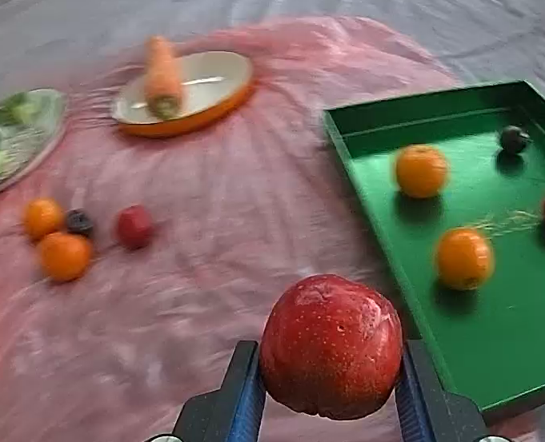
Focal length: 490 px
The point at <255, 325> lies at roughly 13 inches from the camera.
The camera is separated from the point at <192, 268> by 14 inches.
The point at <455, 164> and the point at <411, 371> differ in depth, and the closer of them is the point at <411, 371>.
